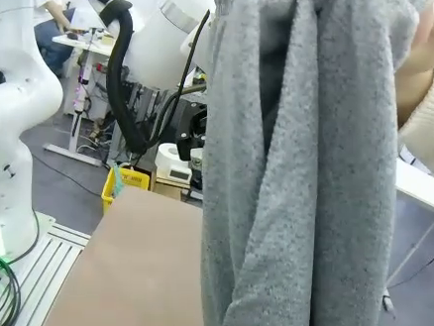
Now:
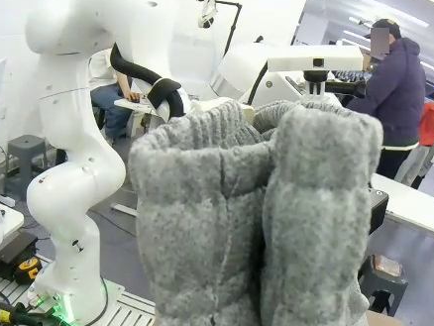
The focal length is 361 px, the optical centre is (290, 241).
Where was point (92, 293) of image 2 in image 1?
[23, 225]
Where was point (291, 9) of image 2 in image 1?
out of view
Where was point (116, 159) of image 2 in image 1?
[54, 81]
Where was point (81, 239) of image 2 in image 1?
[13, 163]
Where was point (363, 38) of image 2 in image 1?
out of view
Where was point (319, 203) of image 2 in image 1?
moved
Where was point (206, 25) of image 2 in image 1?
out of view
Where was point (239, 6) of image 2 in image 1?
out of view
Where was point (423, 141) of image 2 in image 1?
hidden
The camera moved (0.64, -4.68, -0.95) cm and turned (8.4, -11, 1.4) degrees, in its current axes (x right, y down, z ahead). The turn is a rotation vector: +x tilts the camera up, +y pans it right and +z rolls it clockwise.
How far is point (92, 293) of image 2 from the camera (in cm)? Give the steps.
Same point in image 1: (23, 225)
Lens distortion: too large to triangulate
Estimated depth ≈ 75.5 cm
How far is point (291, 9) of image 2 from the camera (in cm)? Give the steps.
Same point in image 1: out of view, so can't triangulate
Estimated depth ≈ 327.0 cm
